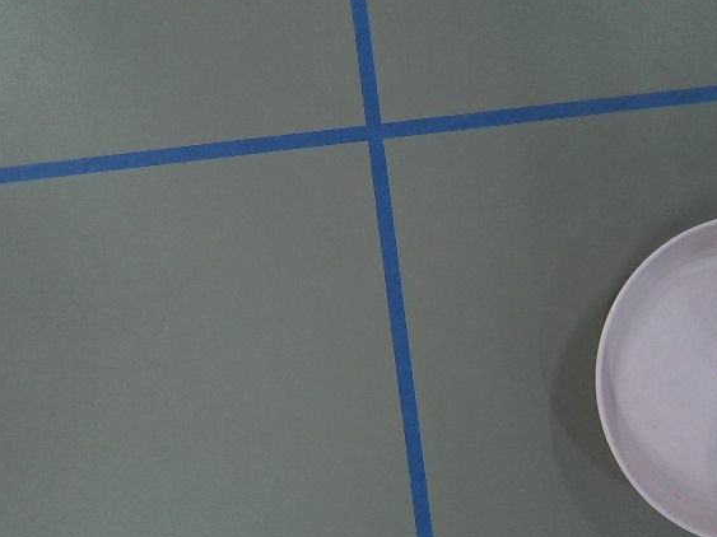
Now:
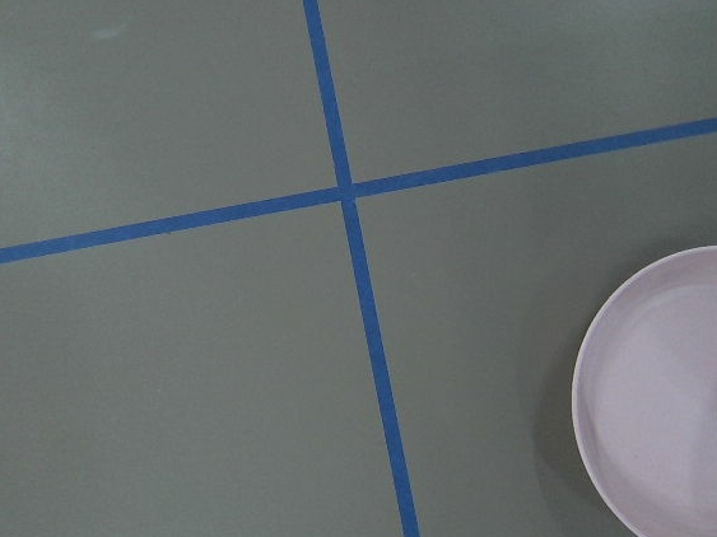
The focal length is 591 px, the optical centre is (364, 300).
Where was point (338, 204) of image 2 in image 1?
[365, 144]
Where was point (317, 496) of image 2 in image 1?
[325, 447]
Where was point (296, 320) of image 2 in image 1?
[313, 263]
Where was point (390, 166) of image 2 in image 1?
[422, 108]
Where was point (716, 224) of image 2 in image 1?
out of view
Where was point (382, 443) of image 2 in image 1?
[395, 397]
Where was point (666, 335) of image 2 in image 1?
[696, 304]
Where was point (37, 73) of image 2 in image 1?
out of view
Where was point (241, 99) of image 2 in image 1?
[268, 25]
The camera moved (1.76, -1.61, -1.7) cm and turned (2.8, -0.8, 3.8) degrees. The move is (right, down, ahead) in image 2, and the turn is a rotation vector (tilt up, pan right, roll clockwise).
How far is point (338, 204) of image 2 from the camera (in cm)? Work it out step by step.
Match in image 1: (365, 144)
Lens distortion: small
With the camera's turn undone = (365, 144) rotated by (-2.8, 0.8, -3.8) degrees = (364, 175)
Shift in y = 175 - 204 = -29 px
Pixels from centre = 175 - 300 = -125 px
Depth = (focal length × move down - pixels from centre × move ahead) / shift = (591 × (-1.61) - (-125) × (-1.7)) / (-29) = (-951.51 - 212.5) / (-29) = -1164.01 / (-29) = 40.1 cm
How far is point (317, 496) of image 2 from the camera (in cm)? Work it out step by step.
Match in image 1: (325, 447)
Lens distortion: small
With the camera's turn undone = (325, 447) rotated by (-2.8, 0.8, -3.8) degrees = (344, 480)
Shift in x = 344 - 317 = 27 px
Pixels from centre = 344 - 364 = -20 px
Depth = (focal length × move right - pixels from centre × move ahead) / shift = (591 × 1.76 - (-20) × (-1.7)) / 27 = (1040.16 - 34) / 27 = 1006.16 / 27 = 37.3 cm
